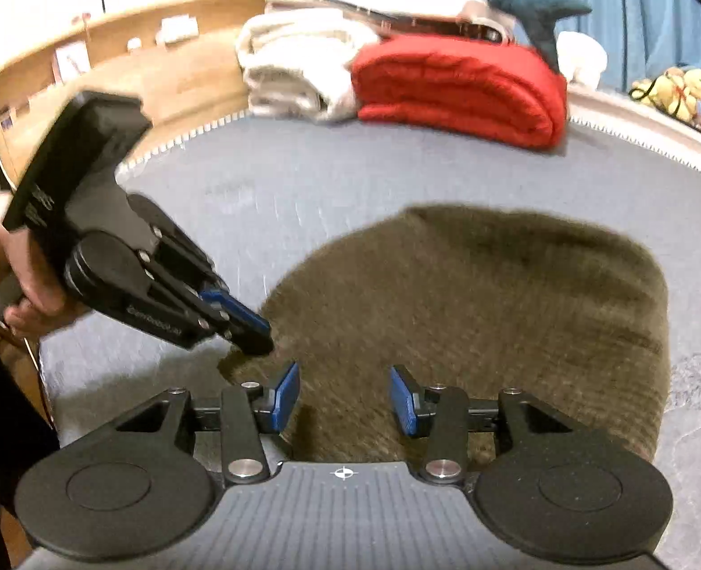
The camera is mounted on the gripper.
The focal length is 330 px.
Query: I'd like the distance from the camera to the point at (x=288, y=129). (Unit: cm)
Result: Approximately 98.4 cm.
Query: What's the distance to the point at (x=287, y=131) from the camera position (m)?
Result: Approximately 0.973 m.
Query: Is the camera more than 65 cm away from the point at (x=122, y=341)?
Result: No.
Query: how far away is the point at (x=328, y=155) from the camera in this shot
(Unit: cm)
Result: Approximately 72.2 cm.
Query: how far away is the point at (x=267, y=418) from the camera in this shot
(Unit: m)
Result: Approximately 0.090 m.
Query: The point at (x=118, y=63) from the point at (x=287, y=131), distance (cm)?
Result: Approximately 71.1 cm.
